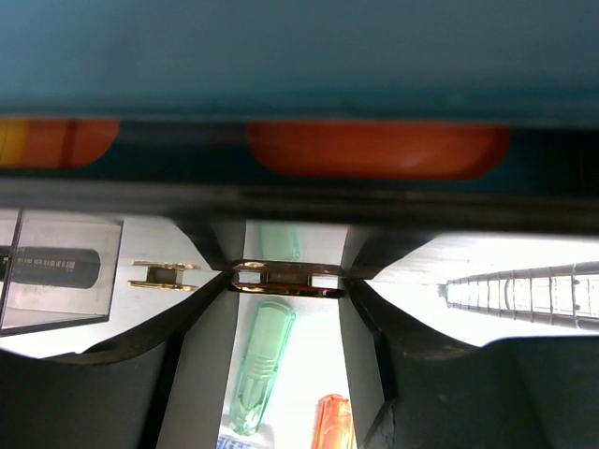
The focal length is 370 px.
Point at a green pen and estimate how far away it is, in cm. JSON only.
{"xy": [262, 369], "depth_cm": 23.2}
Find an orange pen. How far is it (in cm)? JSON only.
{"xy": [332, 421], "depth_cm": 22.6}
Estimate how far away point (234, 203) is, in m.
0.062
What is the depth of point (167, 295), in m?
0.257
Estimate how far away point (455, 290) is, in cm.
22.7
